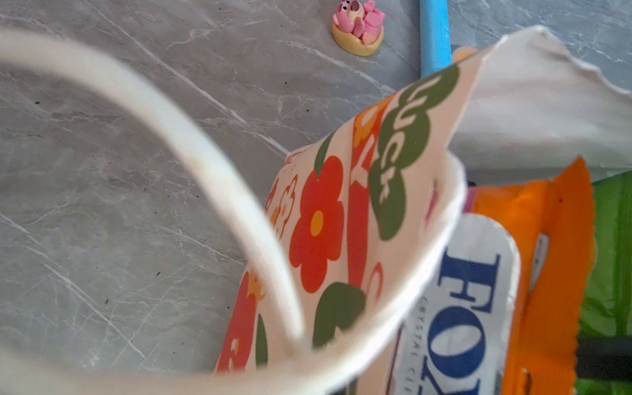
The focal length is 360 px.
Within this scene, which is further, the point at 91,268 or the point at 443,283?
the point at 91,268

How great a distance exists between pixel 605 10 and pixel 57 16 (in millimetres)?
692

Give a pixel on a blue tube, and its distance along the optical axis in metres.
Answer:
(433,8), 0.416 metres

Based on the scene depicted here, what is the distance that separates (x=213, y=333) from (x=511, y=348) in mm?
282

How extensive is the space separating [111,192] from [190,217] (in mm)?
77

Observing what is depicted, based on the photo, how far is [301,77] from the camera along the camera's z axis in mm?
413

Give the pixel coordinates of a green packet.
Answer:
(615, 239)

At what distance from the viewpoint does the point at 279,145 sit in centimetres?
38.7

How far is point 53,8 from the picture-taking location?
419mm

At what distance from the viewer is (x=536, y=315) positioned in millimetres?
103

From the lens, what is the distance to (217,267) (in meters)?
0.35

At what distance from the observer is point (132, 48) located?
411mm

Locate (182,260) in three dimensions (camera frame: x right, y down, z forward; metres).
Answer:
(-0.123, 0.056, 0.348)

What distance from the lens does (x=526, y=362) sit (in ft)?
0.33

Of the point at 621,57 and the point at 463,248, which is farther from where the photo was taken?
the point at 621,57

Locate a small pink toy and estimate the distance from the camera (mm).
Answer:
(357,21), 399 mm

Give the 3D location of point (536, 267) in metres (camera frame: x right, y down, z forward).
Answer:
(0.072, 0.021, 0.110)

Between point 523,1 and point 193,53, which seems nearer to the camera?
point 193,53

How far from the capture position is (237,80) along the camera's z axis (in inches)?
16.03

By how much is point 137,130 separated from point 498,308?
1.231 ft
